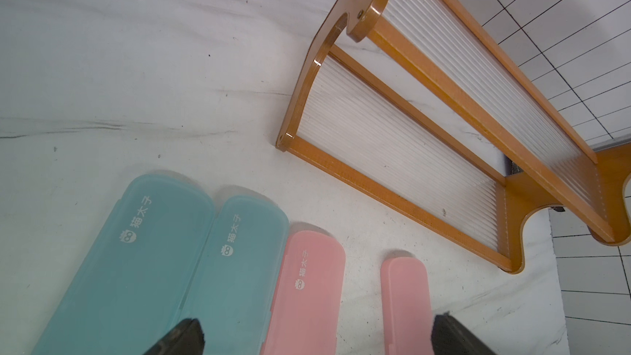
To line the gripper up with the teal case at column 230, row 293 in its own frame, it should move 7.0 centimeters to the left and 9.3 centimeters down.
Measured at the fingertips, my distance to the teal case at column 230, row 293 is 15.0 centimeters.
